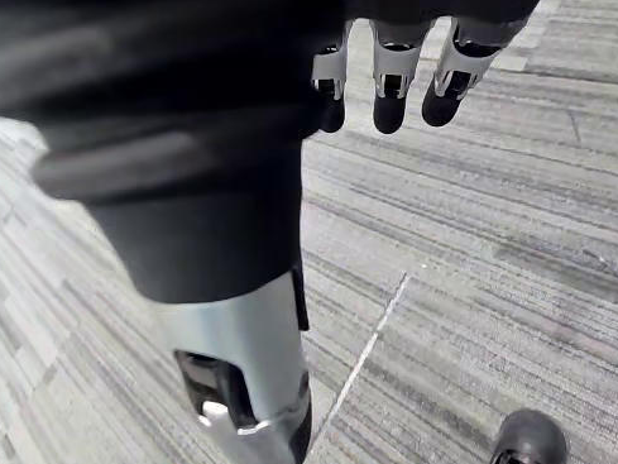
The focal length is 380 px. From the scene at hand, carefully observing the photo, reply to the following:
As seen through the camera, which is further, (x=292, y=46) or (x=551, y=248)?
(x=551, y=248)

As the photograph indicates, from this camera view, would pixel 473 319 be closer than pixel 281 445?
No

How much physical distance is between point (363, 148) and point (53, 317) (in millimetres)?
676

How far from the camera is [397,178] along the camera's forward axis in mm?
536

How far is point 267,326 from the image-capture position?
6.9 cm

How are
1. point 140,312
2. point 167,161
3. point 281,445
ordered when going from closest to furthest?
point 167,161, point 281,445, point 140,312

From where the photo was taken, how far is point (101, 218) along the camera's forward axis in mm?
62

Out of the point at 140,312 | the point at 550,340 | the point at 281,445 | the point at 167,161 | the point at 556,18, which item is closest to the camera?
the point at 167,161

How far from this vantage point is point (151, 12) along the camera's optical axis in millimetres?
48

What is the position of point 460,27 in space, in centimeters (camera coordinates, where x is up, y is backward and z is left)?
(5.9, -10.7, -4.4)

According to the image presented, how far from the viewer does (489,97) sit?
52.0 cm

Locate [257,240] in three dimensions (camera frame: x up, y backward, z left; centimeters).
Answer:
(-0.1, -6.4, 0.9)

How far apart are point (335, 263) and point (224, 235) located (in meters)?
0.471

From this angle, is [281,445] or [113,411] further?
[113,411]

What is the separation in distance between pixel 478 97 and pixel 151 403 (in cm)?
65.2

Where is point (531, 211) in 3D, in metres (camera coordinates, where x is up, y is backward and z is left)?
(0.024, -0.439, -0.262)

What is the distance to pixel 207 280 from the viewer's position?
65 mm

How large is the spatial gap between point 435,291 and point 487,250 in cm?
7.8

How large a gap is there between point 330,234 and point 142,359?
0.363 m

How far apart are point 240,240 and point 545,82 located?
0.571 metres

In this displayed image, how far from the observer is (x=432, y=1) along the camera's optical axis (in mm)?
74

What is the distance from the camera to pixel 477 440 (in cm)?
38.6

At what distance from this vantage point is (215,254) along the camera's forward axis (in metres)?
0.063
